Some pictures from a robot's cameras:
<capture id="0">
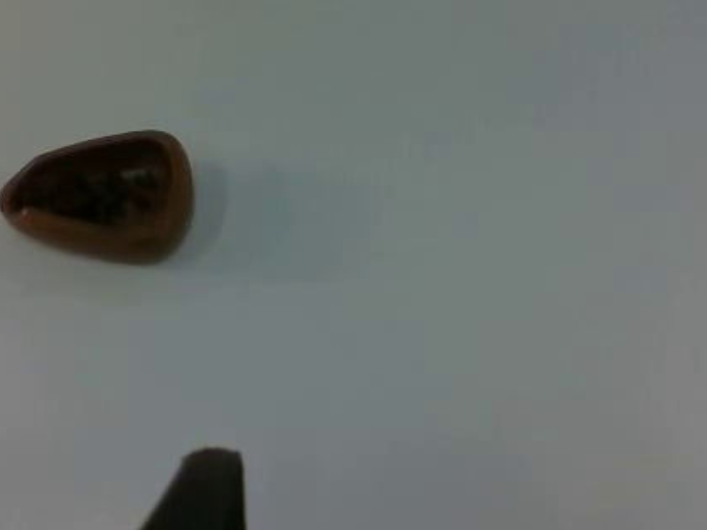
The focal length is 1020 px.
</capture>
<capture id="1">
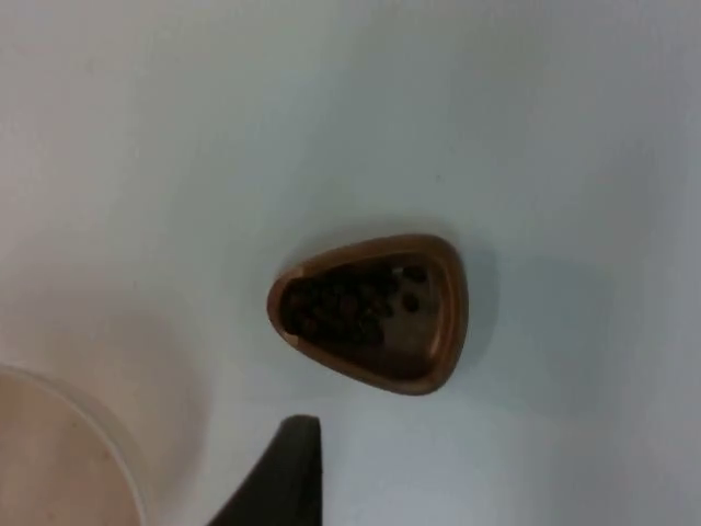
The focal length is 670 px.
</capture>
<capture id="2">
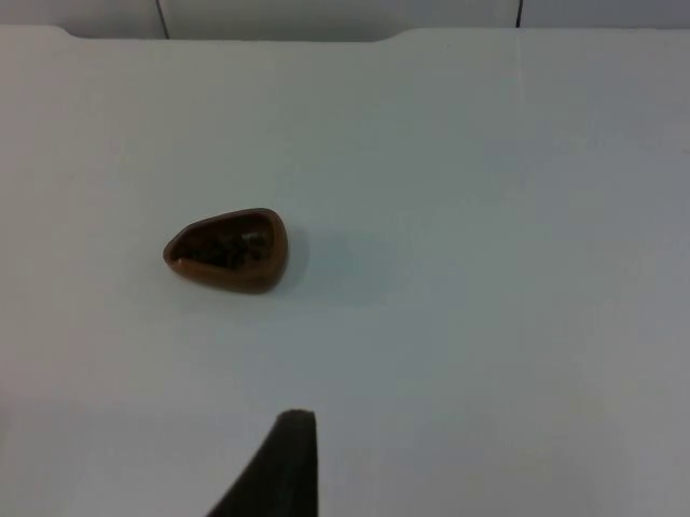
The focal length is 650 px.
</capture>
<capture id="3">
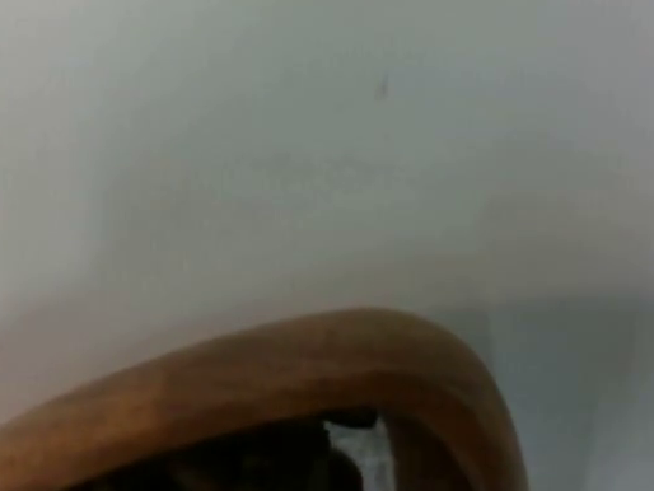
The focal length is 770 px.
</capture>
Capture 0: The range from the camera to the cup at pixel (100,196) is 0.507 metres.
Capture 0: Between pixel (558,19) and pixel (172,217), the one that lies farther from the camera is pixel (558,19).
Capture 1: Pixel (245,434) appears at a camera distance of 0.331 metres.
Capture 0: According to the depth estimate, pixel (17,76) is 0.576 metres from the camera.
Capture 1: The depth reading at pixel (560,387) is 0.317 metres.
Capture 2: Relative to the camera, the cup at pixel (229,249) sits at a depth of 0.516 metres.
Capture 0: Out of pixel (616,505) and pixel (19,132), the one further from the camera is pixel (19,132).
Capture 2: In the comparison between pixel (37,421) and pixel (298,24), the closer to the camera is pixel (37,421).
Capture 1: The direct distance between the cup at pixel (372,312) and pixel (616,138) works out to 0.141 metres.
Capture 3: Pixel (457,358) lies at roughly 0.114 metres from the camera.
